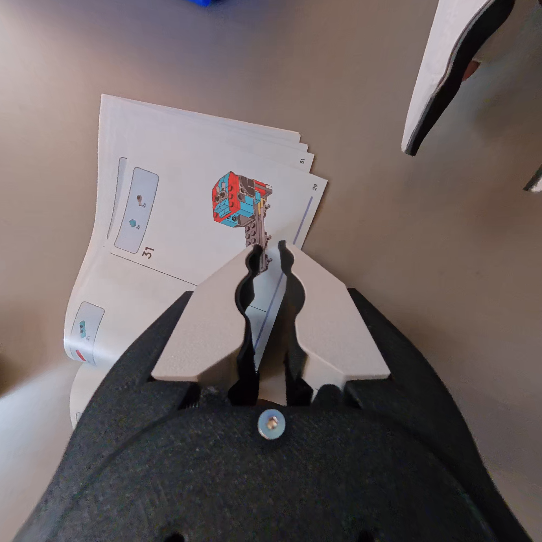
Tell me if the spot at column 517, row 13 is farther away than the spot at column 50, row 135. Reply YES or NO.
NO
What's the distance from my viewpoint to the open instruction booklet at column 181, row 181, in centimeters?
15.0
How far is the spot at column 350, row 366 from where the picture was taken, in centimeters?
6.6
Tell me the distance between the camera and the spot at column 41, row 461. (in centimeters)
19.9
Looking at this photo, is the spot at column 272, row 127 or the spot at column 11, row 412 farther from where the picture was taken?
spot at column 11, row 412
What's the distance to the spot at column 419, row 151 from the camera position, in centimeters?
14.0
